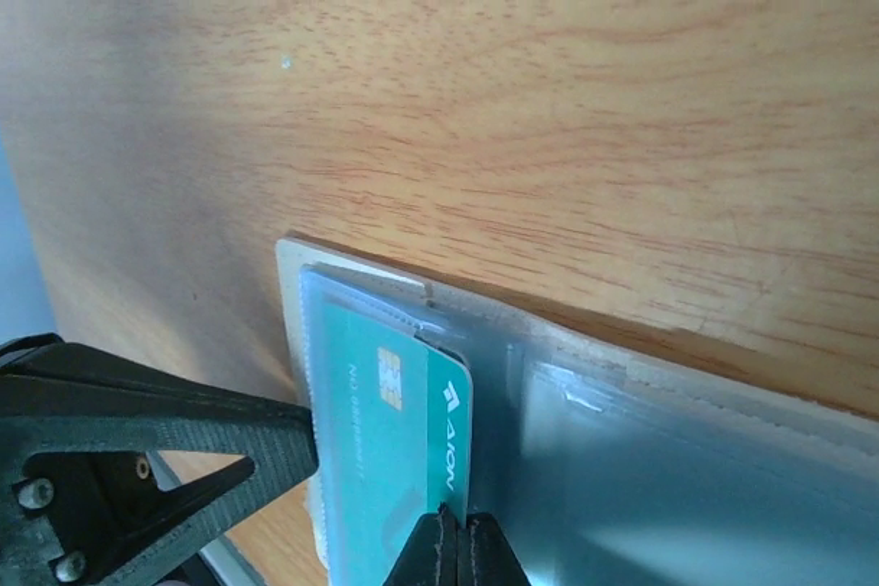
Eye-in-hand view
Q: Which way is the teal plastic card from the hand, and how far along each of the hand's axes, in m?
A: left 0.01, then up 0.01, then forward 0.02
